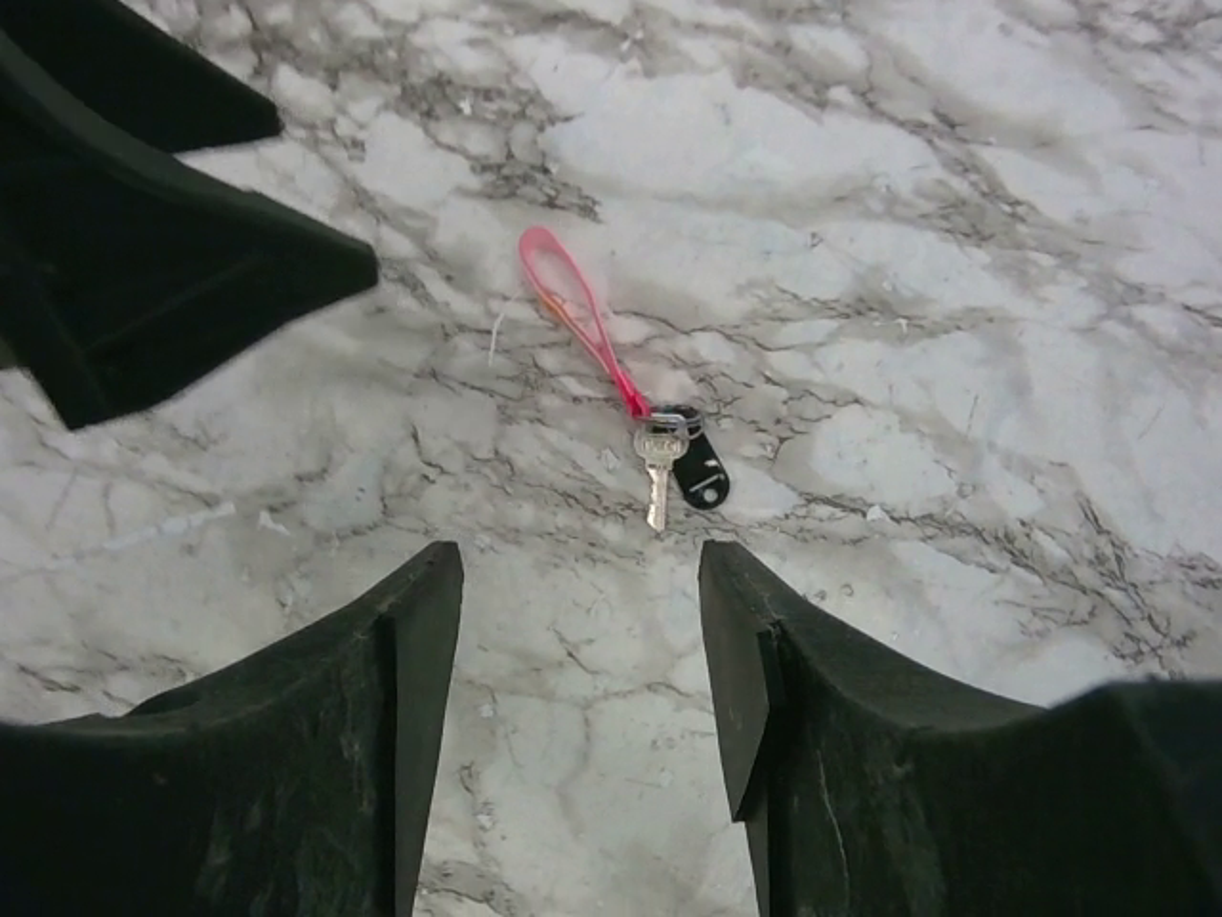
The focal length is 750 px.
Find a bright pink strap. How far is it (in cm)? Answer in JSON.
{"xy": [537, 243], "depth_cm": 36.1}
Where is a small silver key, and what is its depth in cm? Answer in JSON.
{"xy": [659, 447], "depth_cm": 34.4}
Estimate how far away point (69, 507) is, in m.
0.344
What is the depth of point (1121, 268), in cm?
35.7
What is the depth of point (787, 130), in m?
0.369
